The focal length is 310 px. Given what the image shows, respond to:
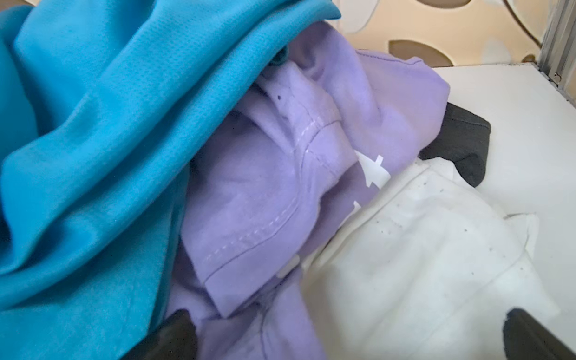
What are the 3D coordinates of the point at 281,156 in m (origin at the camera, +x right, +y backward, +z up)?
(-0.002, -0.138, 0.010)

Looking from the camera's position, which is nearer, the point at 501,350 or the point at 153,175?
the point at 153,175

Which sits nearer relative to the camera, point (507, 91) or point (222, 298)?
point (222, 298)

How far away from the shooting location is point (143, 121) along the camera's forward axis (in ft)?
0.35

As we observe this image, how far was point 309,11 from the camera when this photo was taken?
0.14 meters

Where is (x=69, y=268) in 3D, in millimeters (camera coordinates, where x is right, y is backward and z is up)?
(-62, -109, -23)

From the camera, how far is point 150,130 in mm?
112

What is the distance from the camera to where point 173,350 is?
95 millimetres

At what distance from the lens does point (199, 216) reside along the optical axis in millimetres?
134

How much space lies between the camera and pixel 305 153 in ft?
0.41

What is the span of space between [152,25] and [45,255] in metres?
0.07

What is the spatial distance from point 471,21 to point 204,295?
0.45 meters

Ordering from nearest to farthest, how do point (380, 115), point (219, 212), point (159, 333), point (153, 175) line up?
point (159, 333) < point (153, 175) < point (219, 212) < point (380, 115)

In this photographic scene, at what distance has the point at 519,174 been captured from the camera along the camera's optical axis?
0.813ft

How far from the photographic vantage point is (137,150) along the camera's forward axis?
116mm

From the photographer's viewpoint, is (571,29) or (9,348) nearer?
(9,348)

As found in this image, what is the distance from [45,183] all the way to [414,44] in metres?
0.43

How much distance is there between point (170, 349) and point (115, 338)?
0.03 m

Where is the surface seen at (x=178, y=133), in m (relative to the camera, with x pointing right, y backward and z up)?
(-0.036, -0.114, 0.016)

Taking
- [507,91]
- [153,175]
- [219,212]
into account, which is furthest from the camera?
[507,91]

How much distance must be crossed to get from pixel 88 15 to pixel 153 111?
0.06m

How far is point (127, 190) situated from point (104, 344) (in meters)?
0.04

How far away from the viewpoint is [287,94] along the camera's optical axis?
0.440 feet
